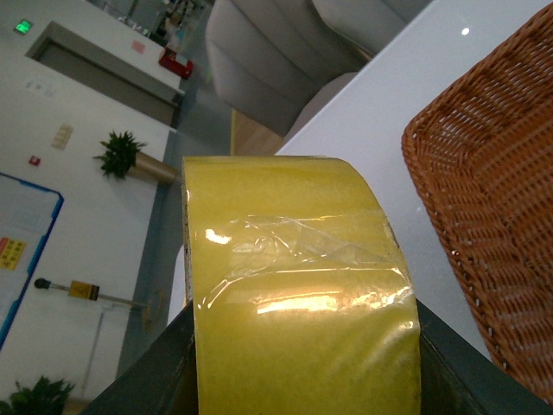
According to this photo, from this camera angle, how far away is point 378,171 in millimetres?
481

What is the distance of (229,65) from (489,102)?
1.047m

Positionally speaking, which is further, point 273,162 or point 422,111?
point 422,111

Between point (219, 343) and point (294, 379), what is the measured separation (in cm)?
1.7

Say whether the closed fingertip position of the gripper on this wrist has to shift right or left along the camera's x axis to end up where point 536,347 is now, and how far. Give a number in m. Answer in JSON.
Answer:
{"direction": "right", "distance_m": 0.174}

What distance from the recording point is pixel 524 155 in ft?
1.046

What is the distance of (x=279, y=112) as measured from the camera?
52.85 inches

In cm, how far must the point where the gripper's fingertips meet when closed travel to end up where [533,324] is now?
24.2

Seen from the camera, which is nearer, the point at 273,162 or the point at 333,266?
the point at 333,266

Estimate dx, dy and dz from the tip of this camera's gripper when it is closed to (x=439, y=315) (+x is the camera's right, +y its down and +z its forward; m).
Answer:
(0.154, 0.080, 0.239)

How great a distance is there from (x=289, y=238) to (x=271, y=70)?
129.0 centimetres

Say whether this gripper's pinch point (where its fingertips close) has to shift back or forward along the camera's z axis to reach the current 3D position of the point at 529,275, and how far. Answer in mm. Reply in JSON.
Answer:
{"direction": "forward", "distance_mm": 178}

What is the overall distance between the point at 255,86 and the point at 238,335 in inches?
51.41

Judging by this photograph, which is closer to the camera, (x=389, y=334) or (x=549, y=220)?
(x=389, y=334)

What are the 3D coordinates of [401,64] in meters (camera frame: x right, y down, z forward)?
(0.192, -0.227, 0.526)

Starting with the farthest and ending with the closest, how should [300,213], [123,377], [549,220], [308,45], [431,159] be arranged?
[308,45] > [431,159] > [549,220] > [300,213] > [123,377]

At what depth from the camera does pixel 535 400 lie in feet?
0.194

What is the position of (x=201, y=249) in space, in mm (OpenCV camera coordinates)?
(-16, 8, 75)

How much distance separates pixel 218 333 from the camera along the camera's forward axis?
68 millimetres

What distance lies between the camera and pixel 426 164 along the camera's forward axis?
1.157ft

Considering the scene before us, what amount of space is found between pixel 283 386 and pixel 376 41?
893 mm

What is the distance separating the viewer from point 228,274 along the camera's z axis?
0.073 metres

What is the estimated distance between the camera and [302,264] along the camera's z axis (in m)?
0.077

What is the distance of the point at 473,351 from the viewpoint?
0.230 feet

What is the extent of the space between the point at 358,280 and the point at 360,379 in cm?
2.1

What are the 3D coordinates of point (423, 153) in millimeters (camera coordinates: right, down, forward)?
(155, -61, 359)

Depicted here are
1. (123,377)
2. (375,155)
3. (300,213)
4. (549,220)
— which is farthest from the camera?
(375,155)
